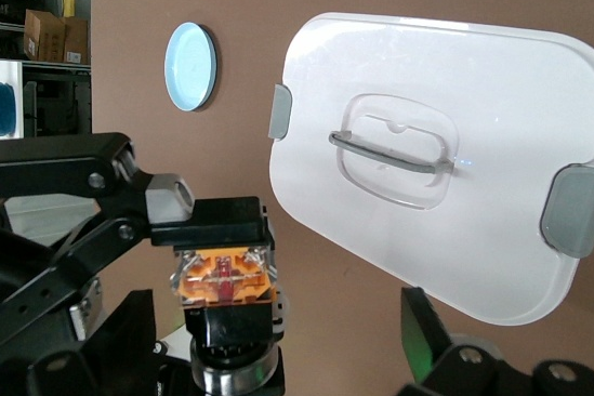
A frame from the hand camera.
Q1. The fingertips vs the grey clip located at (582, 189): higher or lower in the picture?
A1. Lower

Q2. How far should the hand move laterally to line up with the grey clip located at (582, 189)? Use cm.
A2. Right by 20.4 cm

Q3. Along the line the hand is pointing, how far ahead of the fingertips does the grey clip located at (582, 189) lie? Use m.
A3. Approx. 0.125 m

